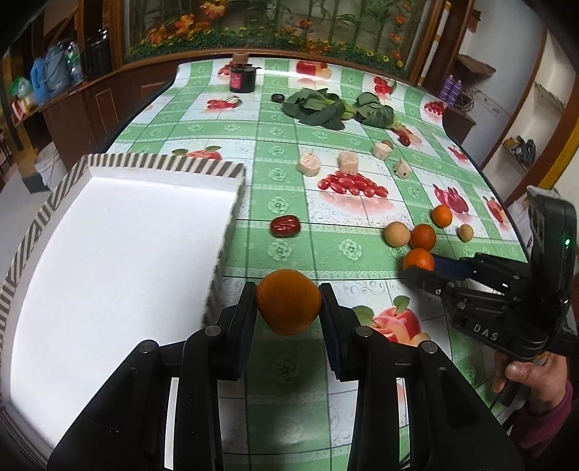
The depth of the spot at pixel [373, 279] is 0.193 m.
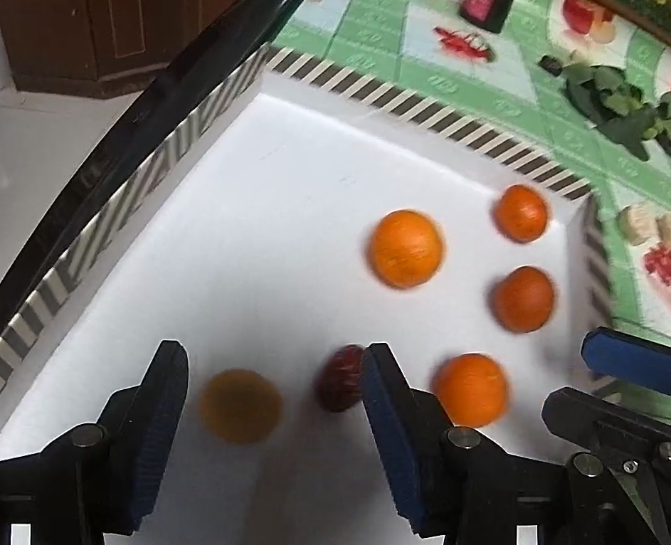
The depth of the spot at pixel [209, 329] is 0.170 m.
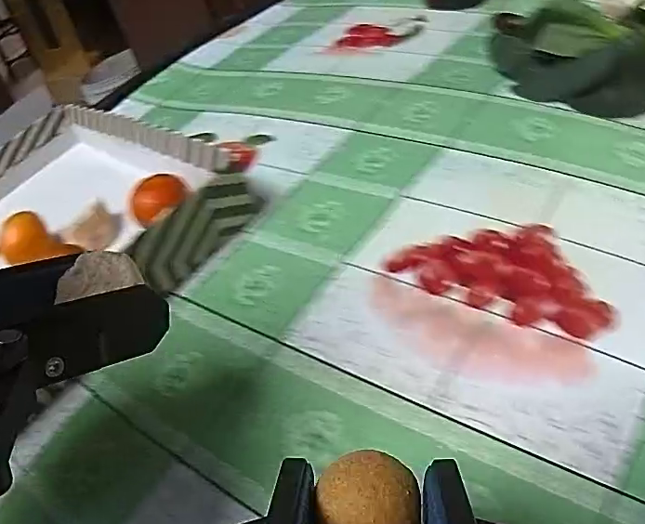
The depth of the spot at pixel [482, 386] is 0.187 m.
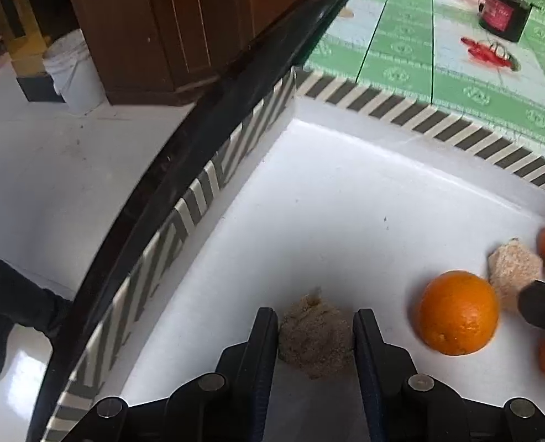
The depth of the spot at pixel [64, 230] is 1.099 m.
